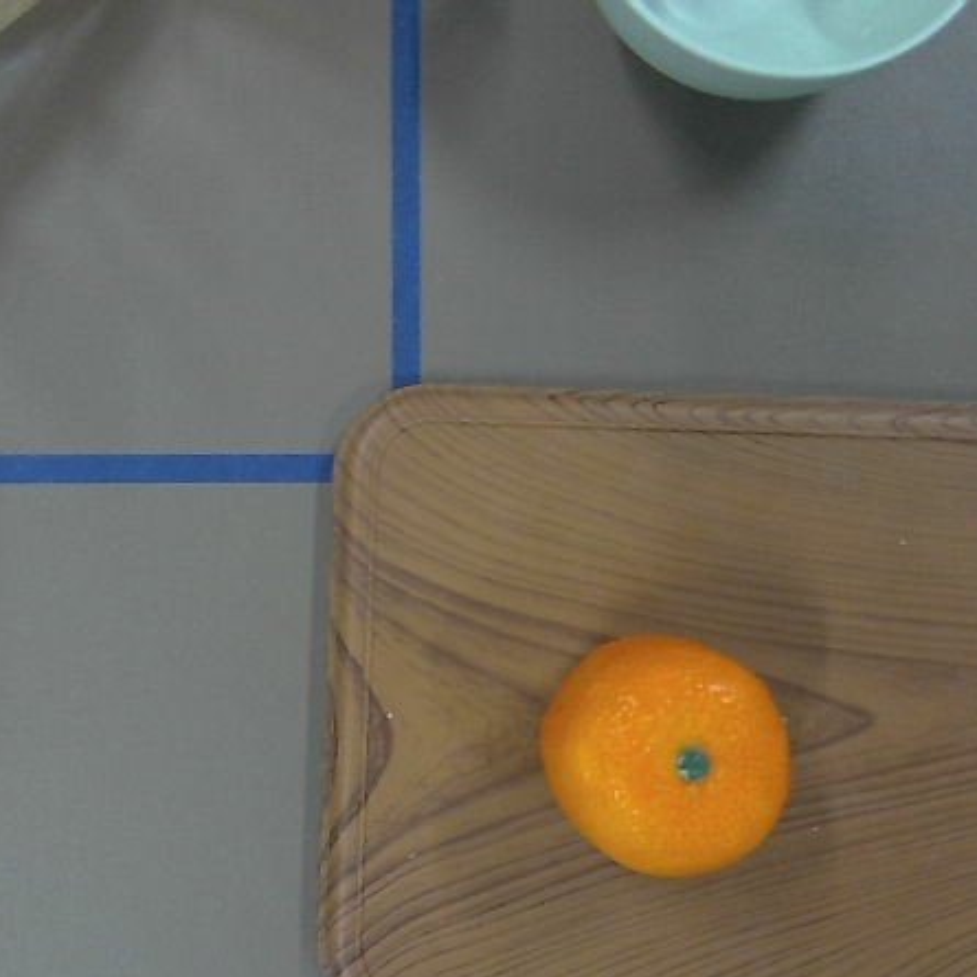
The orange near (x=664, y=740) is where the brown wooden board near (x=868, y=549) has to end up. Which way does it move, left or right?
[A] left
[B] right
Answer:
A
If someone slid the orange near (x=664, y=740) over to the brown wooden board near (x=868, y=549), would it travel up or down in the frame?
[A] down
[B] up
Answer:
B
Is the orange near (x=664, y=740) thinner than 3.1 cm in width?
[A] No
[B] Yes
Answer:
A
